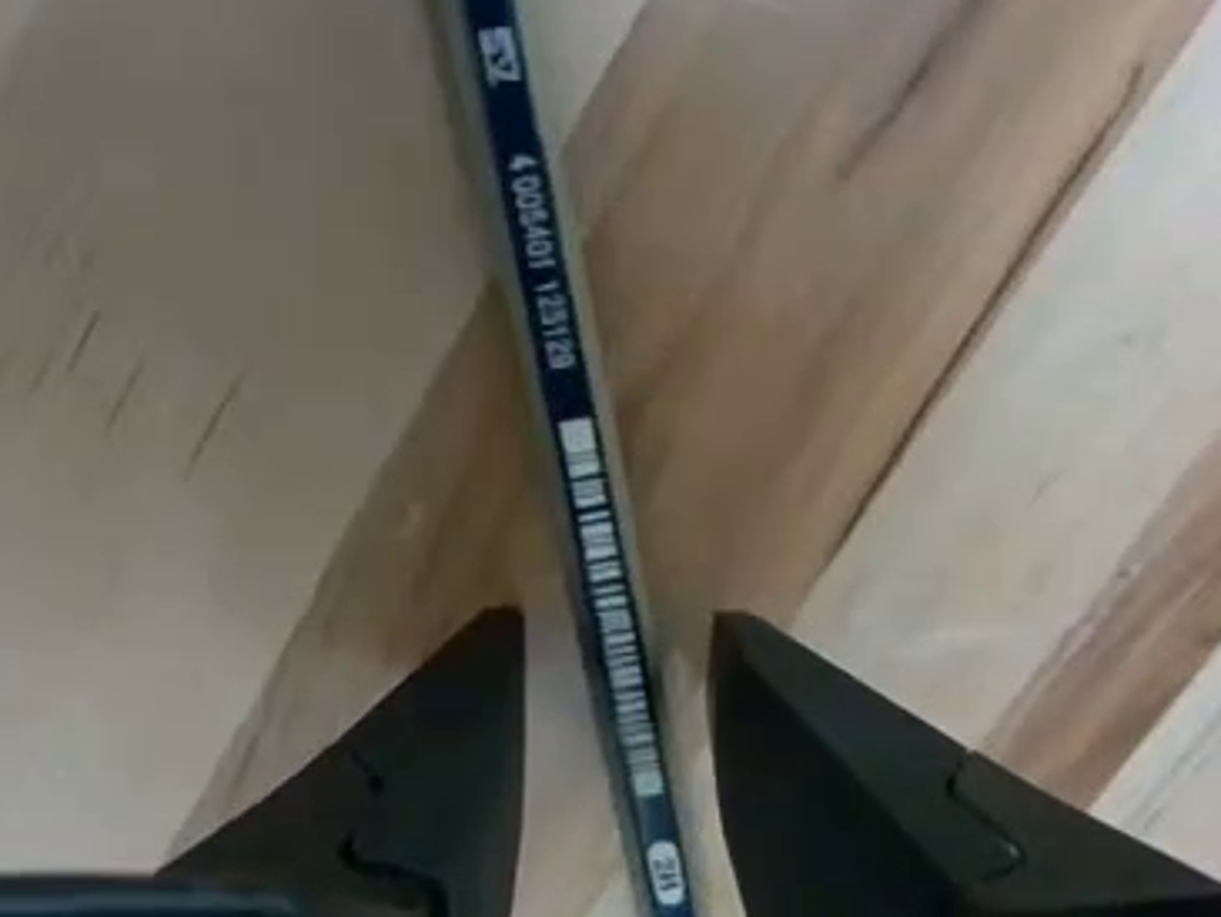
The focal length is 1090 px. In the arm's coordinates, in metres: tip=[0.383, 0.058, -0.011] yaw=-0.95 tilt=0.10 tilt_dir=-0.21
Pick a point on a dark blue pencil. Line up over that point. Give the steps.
Dark blue pencil: pixel (570, 436)
Going straight down, the gripper lands at: (636, 667)
Gap right in the image: about -0.008 m
Gap up in the image: about 0.025 m
Image right, in the arm's axes = (cos(yaw), sin(yaw)) = (cos(-0.95), sin(-0.95)) = (0.582, -0.813)
Image up, in the arm's axes = (-sin(yaw), cos(yaw)) = (0.813, 0.582)
Move = gap right * image right + gap up * image up = -0.008 * (0.582, -0.813) + 0.025 * (0.813, 0.582) = (0.016, 0.021) m
Goal = tip + move = (0.383, 0.058) + (0.016, 0.021) = (0.399, 0.079) m
Length of the move = sqrt(0.016^2 + 0.021^2) = 0.026 m
Lined up before the move (within 0.02 m)? 0.026 >= 0.02, so no
